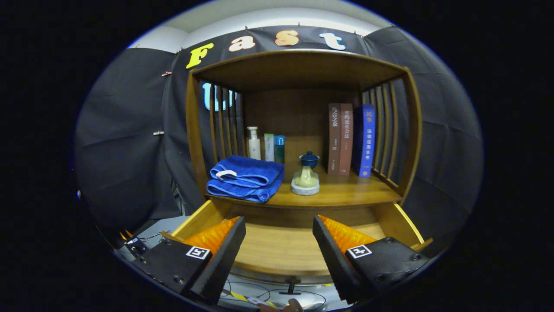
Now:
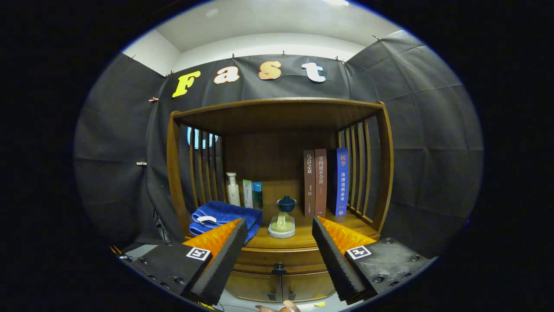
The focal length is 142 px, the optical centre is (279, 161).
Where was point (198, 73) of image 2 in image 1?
[211, 44]
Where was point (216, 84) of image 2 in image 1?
[231, 52]
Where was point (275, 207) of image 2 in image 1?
[298, 163]
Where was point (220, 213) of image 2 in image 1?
[241, 167]
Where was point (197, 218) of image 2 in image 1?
[216, 173]
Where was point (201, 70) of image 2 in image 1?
[214, 42]
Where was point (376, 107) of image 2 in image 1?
[401, 69]
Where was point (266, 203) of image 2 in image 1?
[288, 160]
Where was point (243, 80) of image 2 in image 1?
[259, 47]
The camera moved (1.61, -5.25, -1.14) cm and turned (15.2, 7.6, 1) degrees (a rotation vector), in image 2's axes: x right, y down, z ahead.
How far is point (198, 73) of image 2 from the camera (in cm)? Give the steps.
In image 1: (211, 44)
Lens distortion: too large to triangulate
Depth: about 96.9 cm
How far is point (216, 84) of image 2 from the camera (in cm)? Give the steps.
In image 1: (231, 52)
Lens distortion: too large to triangulate
Depth: about 98.7 cm
